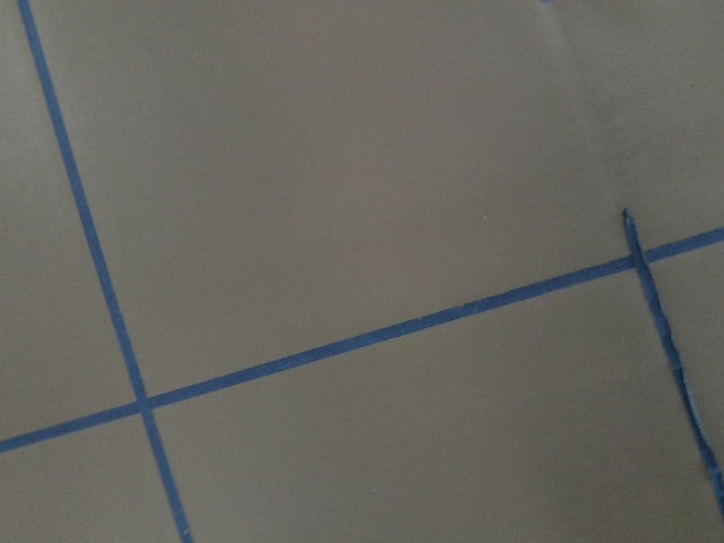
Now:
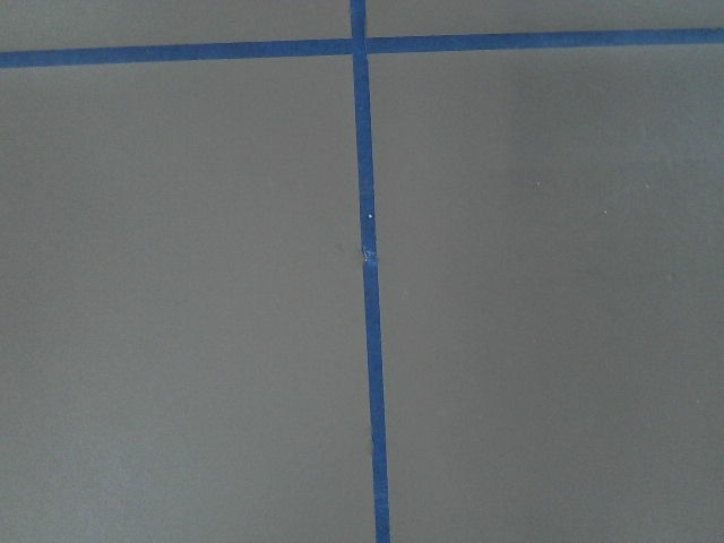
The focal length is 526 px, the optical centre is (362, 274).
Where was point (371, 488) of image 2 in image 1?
out of view
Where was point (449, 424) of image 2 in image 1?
out of view
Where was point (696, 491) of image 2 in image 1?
out of view
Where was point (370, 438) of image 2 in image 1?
out of view
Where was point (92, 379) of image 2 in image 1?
out of view
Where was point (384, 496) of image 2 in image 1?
out of view
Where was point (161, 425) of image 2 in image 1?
out of view
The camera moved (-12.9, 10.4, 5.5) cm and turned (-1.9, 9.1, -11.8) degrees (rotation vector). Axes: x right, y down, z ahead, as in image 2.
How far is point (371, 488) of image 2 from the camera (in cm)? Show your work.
Same point in image 1: out of view, so can't triangulate
Estimated depth: about 36.4 cm
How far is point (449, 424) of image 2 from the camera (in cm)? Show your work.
Same point in image 1: out of view, so can't triangulate
Estimated depth: about 36.3 cm
